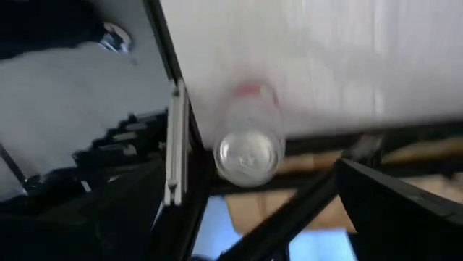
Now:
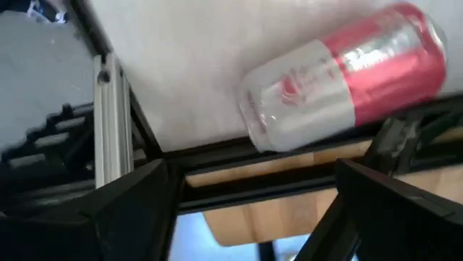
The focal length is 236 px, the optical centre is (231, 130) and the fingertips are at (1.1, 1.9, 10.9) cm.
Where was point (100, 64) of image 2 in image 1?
[174, 85]
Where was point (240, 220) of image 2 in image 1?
[255, 209]
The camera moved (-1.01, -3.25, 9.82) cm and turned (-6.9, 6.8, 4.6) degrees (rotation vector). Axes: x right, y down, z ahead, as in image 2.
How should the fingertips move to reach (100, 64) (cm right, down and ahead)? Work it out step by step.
Same point in image 1: (174, 85)
Lens distortion: small
Without the rotation = (174, 85) rotated by (6.9, -6.8, -4.6) degrees = (136, 59)
Disparity in x = 136 - 100 = 36 px
Pixels from centre = 136 - 231 = -95 px
Depth = (focal length * move right - pixels from centre * move ahead) / disparity = (236 * (-1.01) - (-95) * 9.82) / 36 = (-238.36 - (-932.9)) / 36 = 694.54 / 36 = 19.3 cm
Right of the camera = (x - centre x) * depth / focal length = (100 - 231) * 19.3 / 236 = -10.7 cm
Down from the camera = (y - centre y) * depth / focal length = (64 - 130) * 19.3 / 236 = -5.4 cm
From the fingertips = (right, down, depth) - fingertips = (-10.7, -5.4, 19.3) - (1.1, 1.9, 10.9) = (-11.8, -7.3, 8.4) cm
Would closing now pinch that exact spot? no
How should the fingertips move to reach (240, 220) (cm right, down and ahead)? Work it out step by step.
Same point in image 1: (255, 209)
Lens distortion: small
Without the rotation = (255, 209) rotated by (6.9, -6.8, -4.6) degrees = (231, 177)
Disparity in y = 177 - 220 = -43 px
Pixels from centre = 177 - 130 = 47 px
Depth = (focal length * move down - pixels from centre * move ahead) / disparity = (236 * (-3.25) - 47 * 9.82) / (-43) = (-767 - 461.54) / (-43) = -1228.54 / (-43) = 28.6 cm
Right of the camera = (x - centre x) * depth / focal length = (240 - 231) * 28.6 / 236 = 1.1 cm
Down from the camera = (y - centre y) * depth / focal length = (220 - 130) * 28.6 / 236 = 10.9 cm
From the fingertips = (right, down, depth) - fingertips = (1.1, 10.9, 28.6) - (1.1, 1.9, 10.9) = (0.0, 9.0, 17.7) cm
Would closing now pinch that exact spot? no
